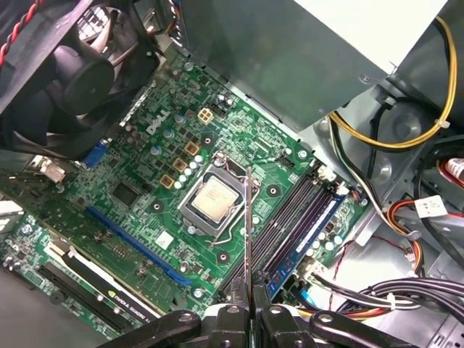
If you number the objects in this photo along a horizontal line so that the square metal CPU socket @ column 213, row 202 gets a smaller number than the black fan, do you start counting from the left or right?
a) left
b) right
b)
To slide the black fan away from the centre of the photo, which side of it should I push, left or right?
a) right
b) left
a)
After rotating the image 180 degrees, would the square metal CPU socket be shown lower than the black fan?
a) no
b) yes
a)
If the camera's far clipping plane were pulled steadily inward, which of the black fan or the square metal CPU socket would get clipped first?
a) the black fan
b) the square metal CPU socket
b)
A scanner reads this picture one horizontal line at a time, beginning with the bottom line. Which of the square metal CPU socket or the black fan does it reach first?
a) the square metal CPU socket
b) the black fan
a)
